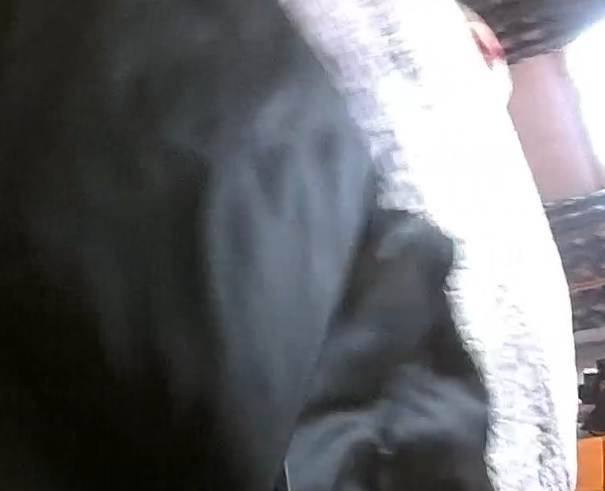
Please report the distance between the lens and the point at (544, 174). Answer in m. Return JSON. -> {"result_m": 2.93}
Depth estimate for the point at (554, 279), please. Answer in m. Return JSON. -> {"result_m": 1.27}
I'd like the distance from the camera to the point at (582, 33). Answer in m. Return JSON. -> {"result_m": 2.45}
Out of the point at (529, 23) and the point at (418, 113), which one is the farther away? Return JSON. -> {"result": "point at (529, 23)"}
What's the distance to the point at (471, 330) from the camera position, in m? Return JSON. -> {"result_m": 0.42}
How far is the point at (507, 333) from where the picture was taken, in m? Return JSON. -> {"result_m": 0.55}
